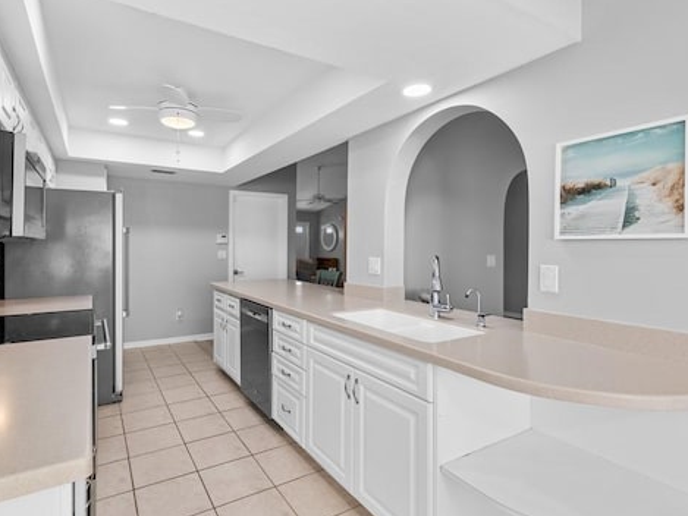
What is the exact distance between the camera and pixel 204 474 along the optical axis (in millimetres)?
2066

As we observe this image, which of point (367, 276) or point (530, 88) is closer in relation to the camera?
point (530, 88)

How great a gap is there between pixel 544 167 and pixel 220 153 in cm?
340

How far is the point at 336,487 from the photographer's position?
6.72ft

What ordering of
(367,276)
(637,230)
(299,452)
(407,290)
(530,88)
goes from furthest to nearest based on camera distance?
(407,290)
(367,276)
(299,452)
(530,88)
(637,230)

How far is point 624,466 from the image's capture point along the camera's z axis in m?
1.59

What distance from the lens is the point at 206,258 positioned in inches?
195

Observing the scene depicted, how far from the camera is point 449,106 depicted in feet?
7.43

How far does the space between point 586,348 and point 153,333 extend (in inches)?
177

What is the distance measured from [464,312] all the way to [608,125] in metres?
1.22

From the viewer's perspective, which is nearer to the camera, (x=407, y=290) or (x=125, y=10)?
(x=125, y=10)

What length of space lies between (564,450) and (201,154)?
397 centimetres

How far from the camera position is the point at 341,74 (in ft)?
7.74

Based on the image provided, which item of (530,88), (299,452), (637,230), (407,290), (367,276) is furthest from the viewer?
(407,290)

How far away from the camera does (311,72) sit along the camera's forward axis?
98.3 inches

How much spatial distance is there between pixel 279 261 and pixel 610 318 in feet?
14.3

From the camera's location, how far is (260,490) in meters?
1.96

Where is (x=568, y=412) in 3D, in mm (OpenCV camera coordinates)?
(917, 646, 1738)

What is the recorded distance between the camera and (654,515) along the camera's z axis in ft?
4.45

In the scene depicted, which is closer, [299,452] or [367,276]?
[299,452]

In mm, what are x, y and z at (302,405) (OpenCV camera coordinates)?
(-253, 856, 2222)

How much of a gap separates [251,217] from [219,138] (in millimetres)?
1604

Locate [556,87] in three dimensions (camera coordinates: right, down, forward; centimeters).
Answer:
(90, -74, 180)
